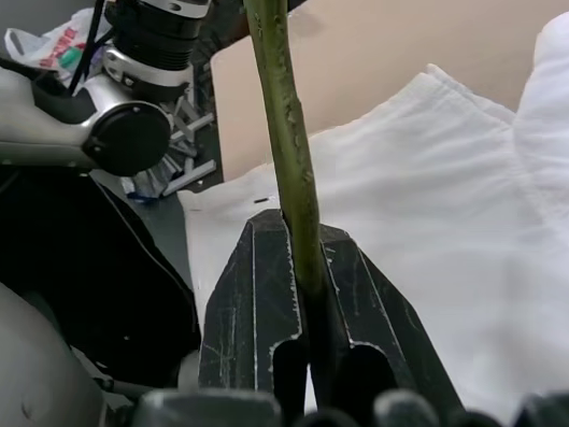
> What's the camera's distance to the spot at pixel x=514, y=335 in cm? A rough figure will do.
Close to 20cm.
> Find the distance between the spot at pixel x=487, y=214 and the camera. Give it in cm. A rough figure will do.
25cm.
> Looking at this photo, what's the depth of the spot at pixel x=509, y=389 in cm? A rough figure will do.
About 19cm.
> Please tell me the depth of the spot at pixel x=155, y=10 as seen from the camera. Give it in cm. A rough figure will do.
Close to 27cm.
> Distance from camera: which is greater, the spot at pixel x=463, y=225 or the spot at pixel x=331, y=137?
The farther one is the spot at pixel x=331, y=137.
> Determine the distance from the spot at pixel x=331, y=137 to the spot at pixel x=514, y=335. Give it in cm. A rough figure will do.
Straight line: 21cm.
